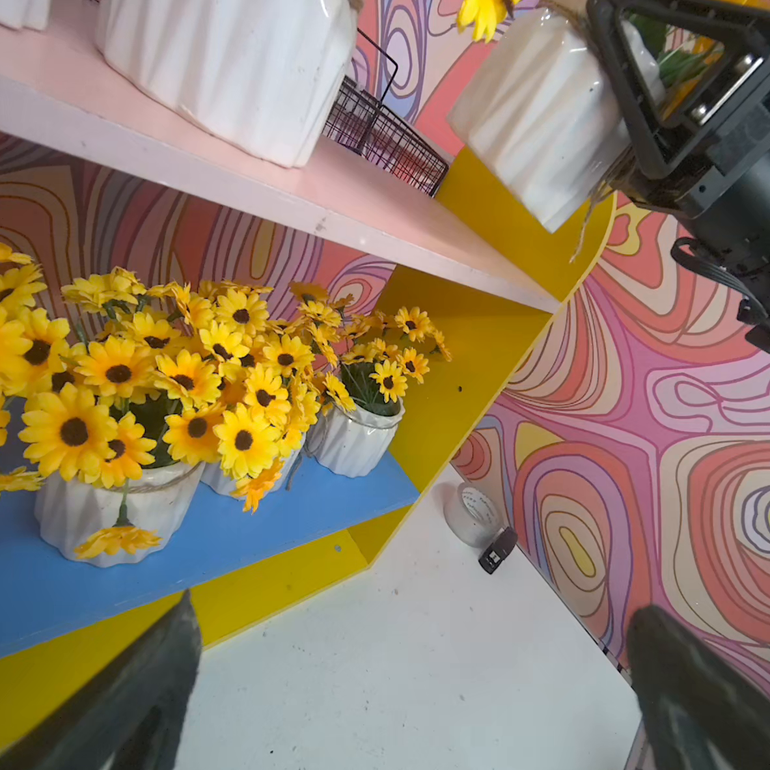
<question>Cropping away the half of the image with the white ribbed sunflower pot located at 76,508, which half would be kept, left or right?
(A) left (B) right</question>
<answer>B</answer>
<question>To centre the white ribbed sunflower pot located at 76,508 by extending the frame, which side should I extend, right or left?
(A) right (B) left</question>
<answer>B</answer>
